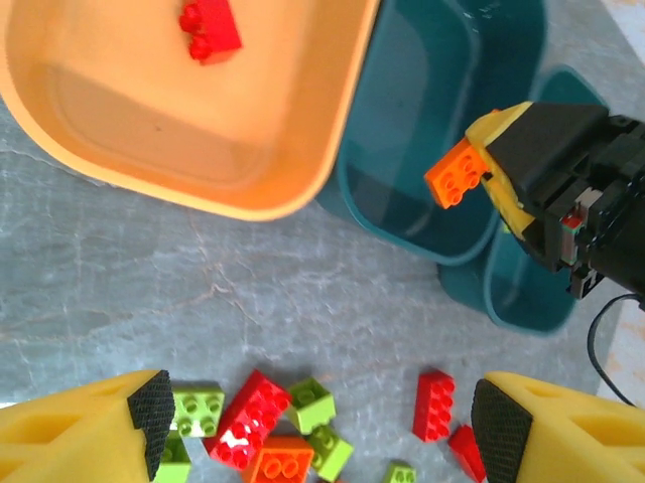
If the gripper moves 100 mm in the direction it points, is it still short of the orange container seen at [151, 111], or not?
yes
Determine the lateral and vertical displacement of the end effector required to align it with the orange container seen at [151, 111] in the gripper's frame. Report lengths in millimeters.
left: 104 mm, then up: 40 mm
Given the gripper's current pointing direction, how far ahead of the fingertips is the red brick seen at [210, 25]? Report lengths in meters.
roughly 0.180 m
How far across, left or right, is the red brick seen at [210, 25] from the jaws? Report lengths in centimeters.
left: 6.4 cm
